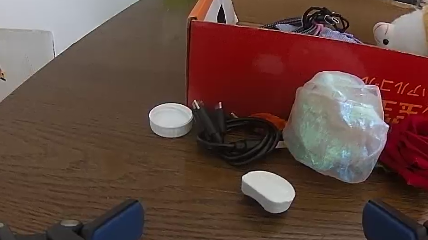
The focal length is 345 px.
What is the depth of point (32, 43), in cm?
80.3
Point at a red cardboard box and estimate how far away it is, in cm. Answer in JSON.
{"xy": [303, 67], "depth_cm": 22.1}
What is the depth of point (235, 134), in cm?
23.5
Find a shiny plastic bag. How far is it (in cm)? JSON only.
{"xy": [338, 132], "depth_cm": 18.2}
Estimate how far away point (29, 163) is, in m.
0.182
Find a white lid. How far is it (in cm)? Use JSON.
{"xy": [170, 119], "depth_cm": 22.6}
